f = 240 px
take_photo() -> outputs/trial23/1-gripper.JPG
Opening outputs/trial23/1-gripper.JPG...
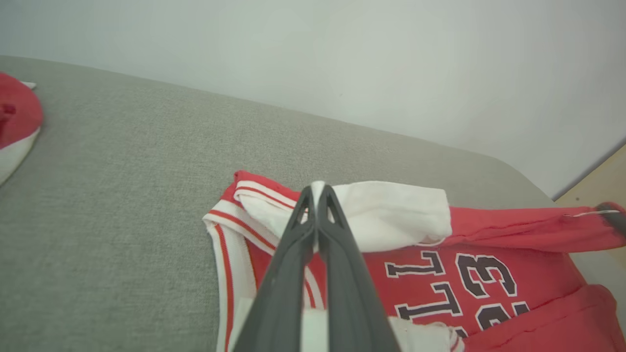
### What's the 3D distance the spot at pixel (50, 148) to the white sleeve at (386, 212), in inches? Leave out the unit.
10.2

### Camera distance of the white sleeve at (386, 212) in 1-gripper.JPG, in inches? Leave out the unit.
5.9

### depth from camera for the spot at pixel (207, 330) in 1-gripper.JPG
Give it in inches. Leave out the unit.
5.2

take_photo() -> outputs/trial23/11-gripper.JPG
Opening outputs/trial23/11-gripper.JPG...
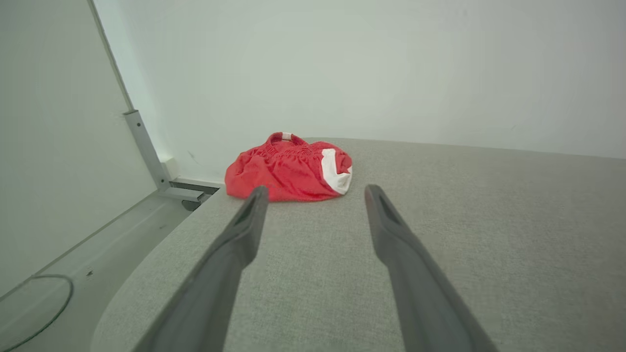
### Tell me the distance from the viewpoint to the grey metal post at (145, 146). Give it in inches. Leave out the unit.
32.0

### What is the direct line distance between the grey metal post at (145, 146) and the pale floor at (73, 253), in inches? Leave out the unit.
16.0

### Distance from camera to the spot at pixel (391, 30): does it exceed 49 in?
no

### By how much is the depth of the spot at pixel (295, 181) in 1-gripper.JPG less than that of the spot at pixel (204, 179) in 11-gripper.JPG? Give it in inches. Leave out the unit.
27.7

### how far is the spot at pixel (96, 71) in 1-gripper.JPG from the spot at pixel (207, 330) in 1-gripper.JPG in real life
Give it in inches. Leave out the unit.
13.7

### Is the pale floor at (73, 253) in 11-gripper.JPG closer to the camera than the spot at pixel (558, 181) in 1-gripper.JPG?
yes

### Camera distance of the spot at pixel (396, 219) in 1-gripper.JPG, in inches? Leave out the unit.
6.0

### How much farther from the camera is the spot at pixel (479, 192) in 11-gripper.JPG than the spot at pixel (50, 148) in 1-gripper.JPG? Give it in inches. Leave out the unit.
5.2

